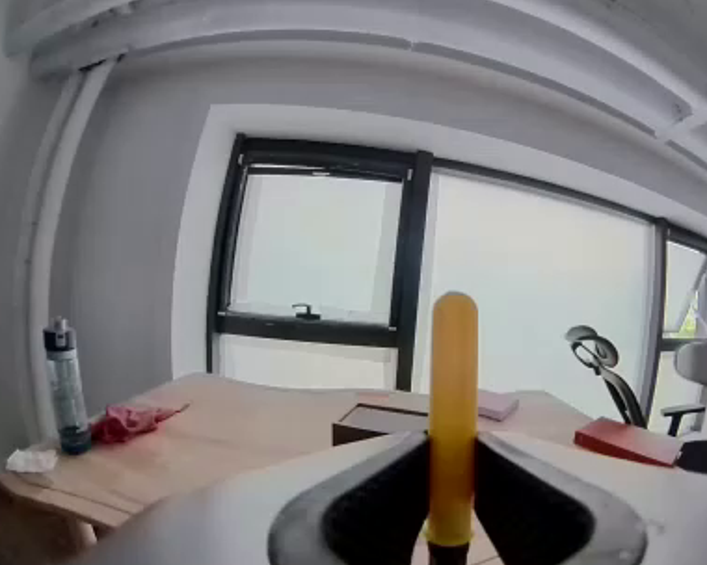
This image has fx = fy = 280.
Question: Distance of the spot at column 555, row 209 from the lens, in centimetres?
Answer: The depth is 129.4 cm.

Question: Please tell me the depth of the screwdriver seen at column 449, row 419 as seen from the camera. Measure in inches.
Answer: It's about 3.4 in away.

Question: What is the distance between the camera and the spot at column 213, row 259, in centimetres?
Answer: It's about 134.0 cm away.

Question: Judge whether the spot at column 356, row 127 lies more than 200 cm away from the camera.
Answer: no

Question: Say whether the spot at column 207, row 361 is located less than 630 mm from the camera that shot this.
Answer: no

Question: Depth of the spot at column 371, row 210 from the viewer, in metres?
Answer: It's 1.373 m away.

